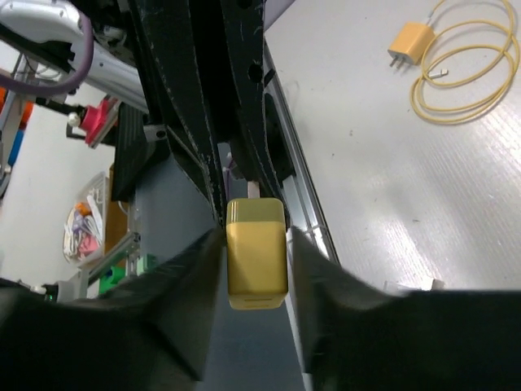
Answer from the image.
Which edge of the photo, left or right, is the yellow plug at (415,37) farther from? Answer: Left.
In top-left-origin pixel coordinates, is the y of the yellow plug minus the y of the yellow adapter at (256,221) negative or positive? Answer: Negative.
If objects were handed over in order from the top of the image to the bottom, which of the yellow adapter or the yellow plug would be handed over last? Answer: The yellow adapter.
To drag a cursor across this photo from the yellow plug to the yellow adapter, which way would you move the mouse, left or right? Answer: Left.
To bring the camera into contact with one of the yellow adapter or the yellow plug, which needs less travel? Answer: The yellow adapter.
